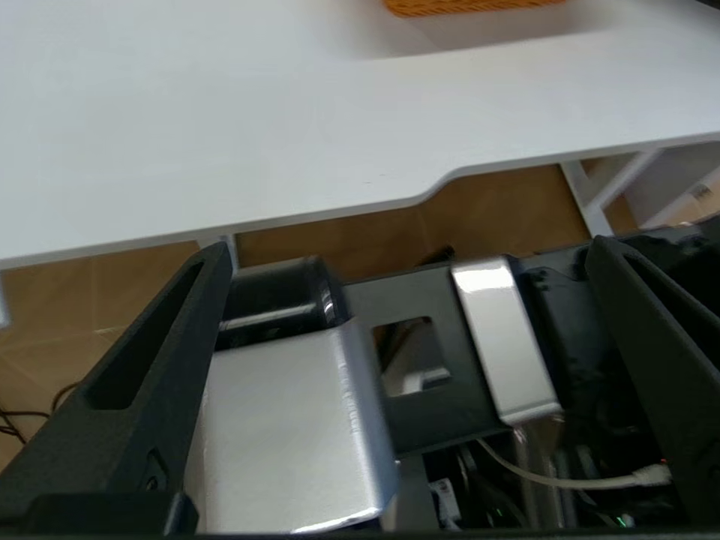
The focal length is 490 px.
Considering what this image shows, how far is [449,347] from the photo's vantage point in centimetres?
40.9

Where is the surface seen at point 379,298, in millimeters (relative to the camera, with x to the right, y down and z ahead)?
(17, 25, 422)

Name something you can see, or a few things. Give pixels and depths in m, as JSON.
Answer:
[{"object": "brown floor", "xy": [493, 210], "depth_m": 1.288}, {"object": "white table leg", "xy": [591, 202], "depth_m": 1.200}]

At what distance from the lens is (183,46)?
50.0 cm

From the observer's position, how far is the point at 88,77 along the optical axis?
47.6 cm

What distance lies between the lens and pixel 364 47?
519 millimetres

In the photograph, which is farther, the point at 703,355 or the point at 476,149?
the point at 476,149

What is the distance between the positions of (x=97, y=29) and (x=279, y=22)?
0.598 ft

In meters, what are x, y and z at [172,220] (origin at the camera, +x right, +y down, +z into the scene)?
(-0.161, -0.042, 0.422)

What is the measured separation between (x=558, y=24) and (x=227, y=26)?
37.6cm

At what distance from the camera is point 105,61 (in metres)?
0.486

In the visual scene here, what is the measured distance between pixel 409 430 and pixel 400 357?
0.061 m

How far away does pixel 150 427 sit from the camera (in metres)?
0.079

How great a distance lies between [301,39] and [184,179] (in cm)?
20.4

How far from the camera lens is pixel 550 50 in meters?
0.540

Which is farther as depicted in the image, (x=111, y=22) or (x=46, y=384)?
(x=46, y=384)

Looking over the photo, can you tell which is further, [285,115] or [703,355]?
[285,115]

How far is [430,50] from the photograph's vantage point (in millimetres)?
525
